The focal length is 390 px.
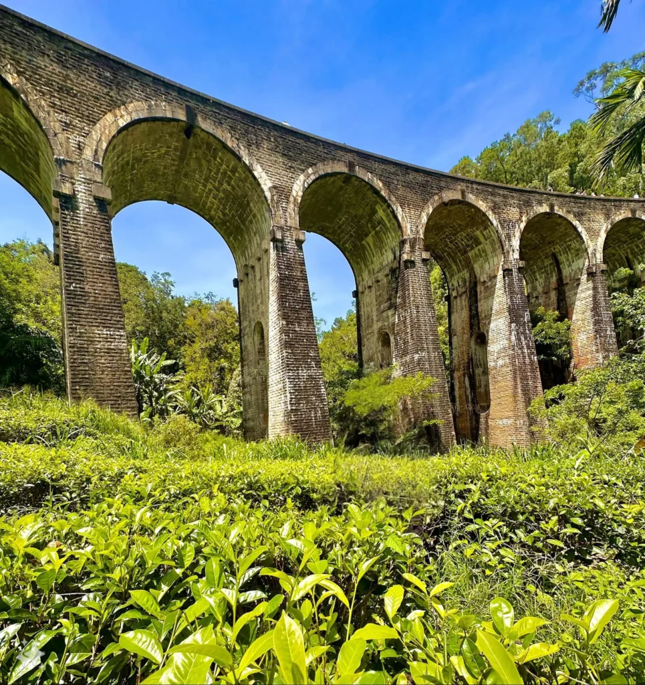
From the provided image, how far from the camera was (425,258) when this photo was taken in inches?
462

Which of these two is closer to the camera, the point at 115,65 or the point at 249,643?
the point at 249,643

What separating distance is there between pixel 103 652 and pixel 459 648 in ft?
3.51

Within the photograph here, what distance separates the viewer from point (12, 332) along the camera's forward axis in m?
13.2

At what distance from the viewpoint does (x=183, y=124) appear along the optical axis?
29.3 ft

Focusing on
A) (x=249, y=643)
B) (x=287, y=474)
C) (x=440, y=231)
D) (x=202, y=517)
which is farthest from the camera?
(x=440, y=231)

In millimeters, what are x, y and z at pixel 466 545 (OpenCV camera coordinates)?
(1246, 1751, 3363)

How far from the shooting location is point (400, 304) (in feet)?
38.6

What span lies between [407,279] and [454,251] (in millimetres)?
4727

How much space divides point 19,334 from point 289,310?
1013 centimetres

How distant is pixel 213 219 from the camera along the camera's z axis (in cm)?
1191

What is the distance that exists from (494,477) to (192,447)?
5.18 meters

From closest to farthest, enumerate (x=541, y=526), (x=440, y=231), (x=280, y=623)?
(x=280, y=623), (x=541, y=526), (x=440, y=231)

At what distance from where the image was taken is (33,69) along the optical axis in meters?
7.31

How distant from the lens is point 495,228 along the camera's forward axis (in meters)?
13.4

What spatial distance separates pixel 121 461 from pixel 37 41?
8335 mm

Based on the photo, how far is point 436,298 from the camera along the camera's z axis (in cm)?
2288

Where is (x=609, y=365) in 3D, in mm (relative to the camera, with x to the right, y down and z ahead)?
(6693, 538, 9094)

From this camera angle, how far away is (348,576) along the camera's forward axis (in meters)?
1.96

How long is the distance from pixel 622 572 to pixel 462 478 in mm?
1462

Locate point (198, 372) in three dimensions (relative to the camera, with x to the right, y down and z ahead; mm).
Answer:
(-6866, 1680, 21516)

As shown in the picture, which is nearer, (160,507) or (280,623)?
(280,623)

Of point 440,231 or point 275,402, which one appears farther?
point 440,231
